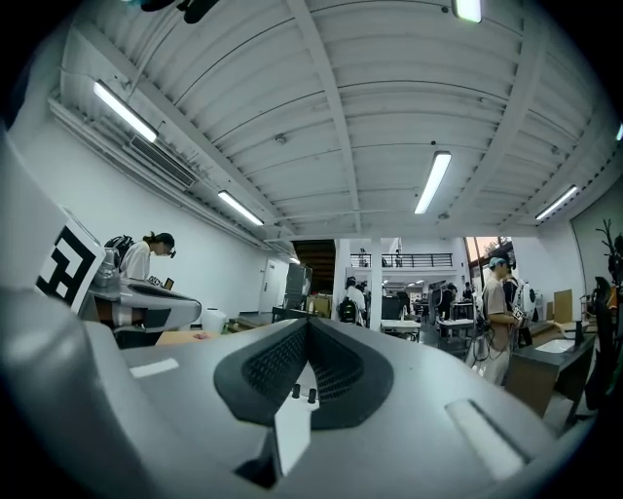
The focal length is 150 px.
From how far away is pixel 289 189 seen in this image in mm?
2231

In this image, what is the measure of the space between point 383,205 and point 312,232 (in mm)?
1743

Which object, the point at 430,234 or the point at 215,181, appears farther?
the point at 430,234

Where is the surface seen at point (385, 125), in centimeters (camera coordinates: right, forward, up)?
(71.9, 109.2, 116.4)

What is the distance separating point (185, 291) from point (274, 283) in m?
2.81

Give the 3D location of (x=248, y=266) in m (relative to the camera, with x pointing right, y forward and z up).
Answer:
(-1.836, 4.114, -0.602)

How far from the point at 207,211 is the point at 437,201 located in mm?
4220

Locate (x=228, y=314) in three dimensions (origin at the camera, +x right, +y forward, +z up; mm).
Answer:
(-2137, 3308, -1758)

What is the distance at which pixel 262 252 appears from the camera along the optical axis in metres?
4.65

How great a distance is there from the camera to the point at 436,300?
8.617ft

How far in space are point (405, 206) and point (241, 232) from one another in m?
3.57

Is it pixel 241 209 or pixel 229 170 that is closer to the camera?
pixel 229 170

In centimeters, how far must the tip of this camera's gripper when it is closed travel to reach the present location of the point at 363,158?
188.5

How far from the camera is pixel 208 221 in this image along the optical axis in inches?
114.03

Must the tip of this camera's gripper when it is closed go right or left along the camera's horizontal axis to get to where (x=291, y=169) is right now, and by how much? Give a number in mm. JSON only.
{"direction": "left", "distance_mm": 256}

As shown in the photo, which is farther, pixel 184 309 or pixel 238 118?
pixel 238 118

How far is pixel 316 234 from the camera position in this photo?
11.339 ft

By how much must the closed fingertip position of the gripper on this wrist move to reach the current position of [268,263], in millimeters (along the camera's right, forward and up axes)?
(-1406, 4598, -523)

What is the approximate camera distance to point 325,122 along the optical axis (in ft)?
3.87

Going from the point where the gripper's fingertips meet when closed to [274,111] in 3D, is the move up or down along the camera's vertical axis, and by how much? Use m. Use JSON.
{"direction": "up", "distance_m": 1.341}

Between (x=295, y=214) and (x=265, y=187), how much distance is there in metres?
0.89

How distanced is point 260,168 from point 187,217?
2.00 m

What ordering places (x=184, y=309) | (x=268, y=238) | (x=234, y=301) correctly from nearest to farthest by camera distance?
(x=184, y=309) < (x=234, y=301) < (x=268, y=238)

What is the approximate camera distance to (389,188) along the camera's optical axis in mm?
1904

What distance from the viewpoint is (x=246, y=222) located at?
348.7 centimetres

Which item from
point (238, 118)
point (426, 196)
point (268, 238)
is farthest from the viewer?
point (268, 238)

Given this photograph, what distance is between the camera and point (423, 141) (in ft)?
3.70
